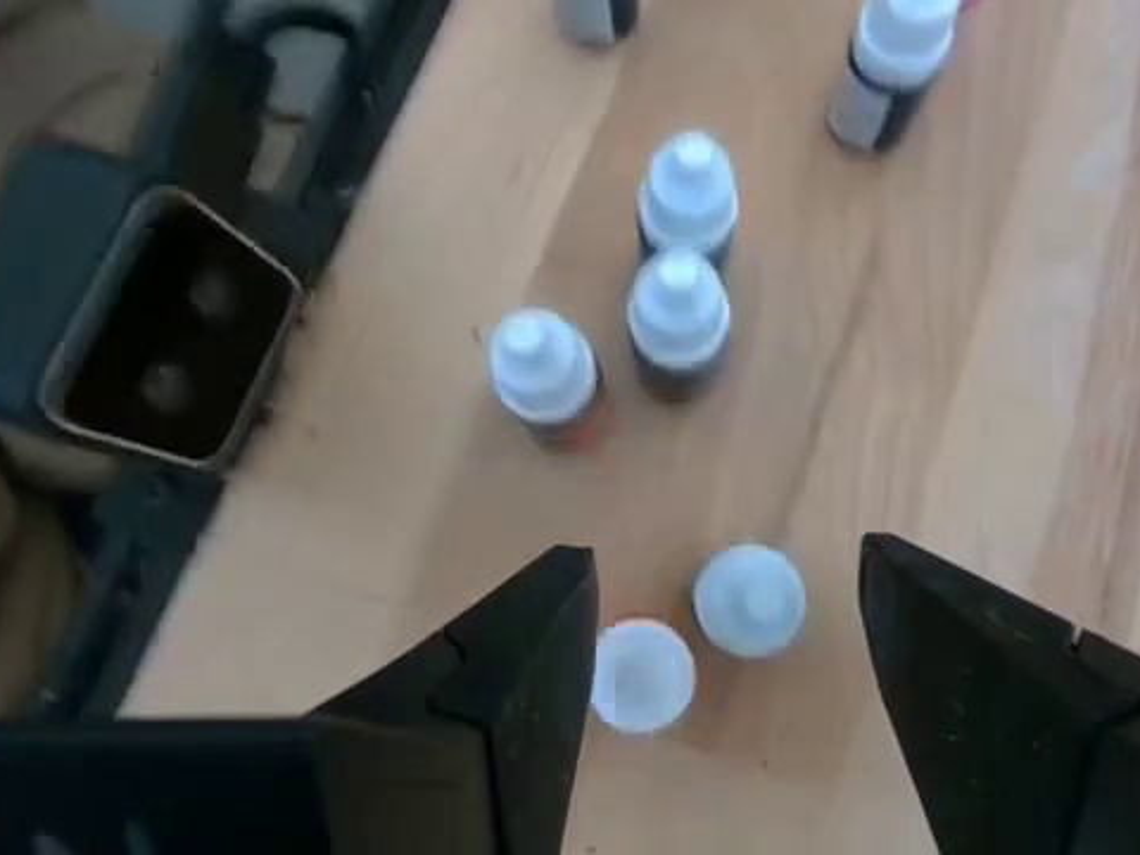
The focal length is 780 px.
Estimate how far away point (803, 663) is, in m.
0.152
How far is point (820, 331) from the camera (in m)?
0.165
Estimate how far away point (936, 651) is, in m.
0.084
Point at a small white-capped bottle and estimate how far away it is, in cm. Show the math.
Position in the image: (903, 36)
Edges: (851, 57), (930, 82)
Size in the image = sqrt((930 - 851)**2 + (82 - 57)**2) = 83 px
True size ~ 1.6 cm
Distance = focal length * true size / size in the image = 780 * 1.6 / 83 = 15.0 cm
